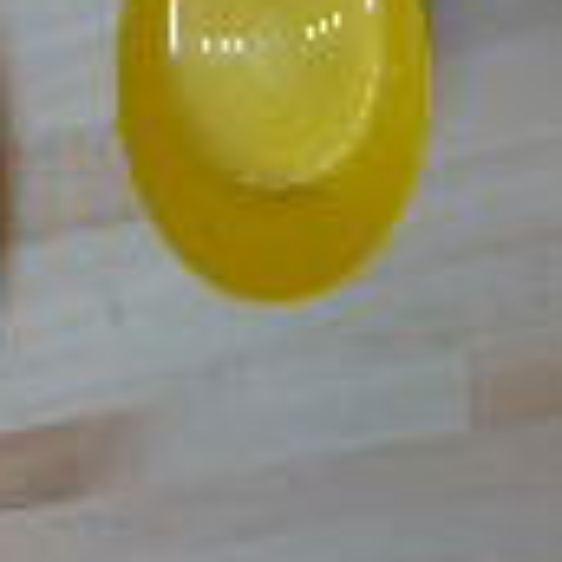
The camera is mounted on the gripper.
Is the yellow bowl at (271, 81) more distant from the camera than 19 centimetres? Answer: Yes.
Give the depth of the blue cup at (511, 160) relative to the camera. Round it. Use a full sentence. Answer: I can't answer that: there isn't a blue cup in the photo.
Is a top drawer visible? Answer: No.
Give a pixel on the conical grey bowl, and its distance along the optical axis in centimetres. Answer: I can't find the conical grey bowl in this picture.
